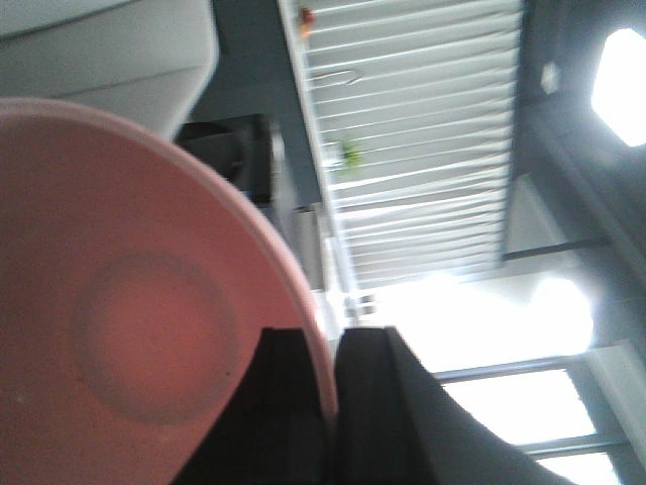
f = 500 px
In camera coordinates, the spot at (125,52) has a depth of 98.5 cm.
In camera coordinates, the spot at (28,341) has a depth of 15.6 cm.
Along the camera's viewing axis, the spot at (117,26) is 96.3 cm out.
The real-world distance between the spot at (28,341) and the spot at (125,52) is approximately 95.9 cm.
